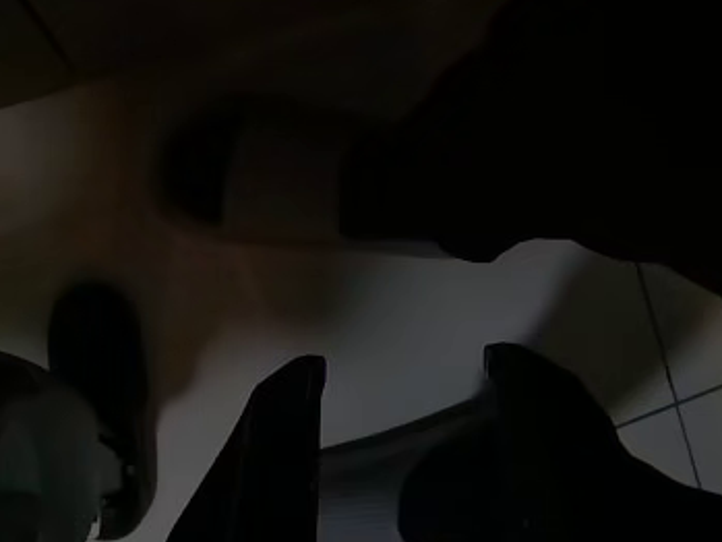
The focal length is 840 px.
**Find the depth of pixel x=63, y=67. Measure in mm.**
~510mm

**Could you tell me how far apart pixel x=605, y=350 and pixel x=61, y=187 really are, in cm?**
~43.6cm

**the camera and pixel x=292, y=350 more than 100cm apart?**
No

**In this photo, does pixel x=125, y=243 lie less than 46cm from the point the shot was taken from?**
No

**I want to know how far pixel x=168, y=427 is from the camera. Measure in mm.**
~607mm

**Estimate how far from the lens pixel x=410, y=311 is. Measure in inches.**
~25.0in

